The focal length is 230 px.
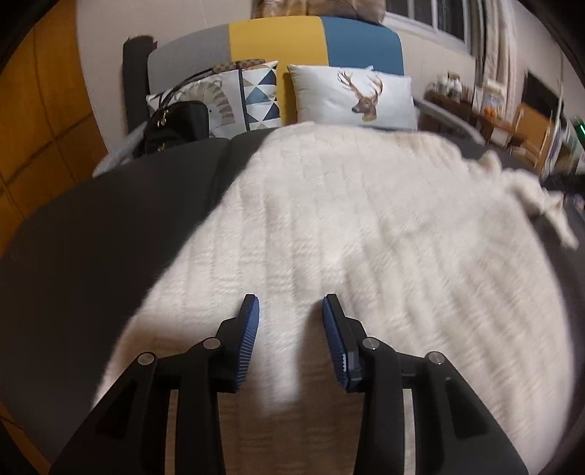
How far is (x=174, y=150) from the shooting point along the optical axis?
37.0 cm

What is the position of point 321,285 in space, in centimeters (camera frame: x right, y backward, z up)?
(2.2, -14.8, -2.7)

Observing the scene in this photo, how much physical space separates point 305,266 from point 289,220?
0.046 meters

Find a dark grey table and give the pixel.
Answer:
[91, 238]

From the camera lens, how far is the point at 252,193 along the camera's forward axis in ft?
0.684

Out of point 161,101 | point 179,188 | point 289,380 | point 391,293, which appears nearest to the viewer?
point 289,380

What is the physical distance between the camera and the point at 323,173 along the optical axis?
0.230 m

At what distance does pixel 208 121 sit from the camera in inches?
24.99

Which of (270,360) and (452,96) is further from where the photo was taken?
(452,96)

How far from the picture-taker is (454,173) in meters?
0.248

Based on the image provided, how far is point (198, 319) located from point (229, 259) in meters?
0.051

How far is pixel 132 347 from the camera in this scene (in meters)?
0.121

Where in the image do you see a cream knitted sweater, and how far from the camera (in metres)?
(365, 238), 0.173 metres

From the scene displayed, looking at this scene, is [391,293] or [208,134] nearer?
[391,293]

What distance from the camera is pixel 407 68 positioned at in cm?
88.6

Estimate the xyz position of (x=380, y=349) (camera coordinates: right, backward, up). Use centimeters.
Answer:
(3.7, -7.7, -4.1)

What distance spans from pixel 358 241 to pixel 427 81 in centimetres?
152.3

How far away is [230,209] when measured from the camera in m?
0.197

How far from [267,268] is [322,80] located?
2.589ft
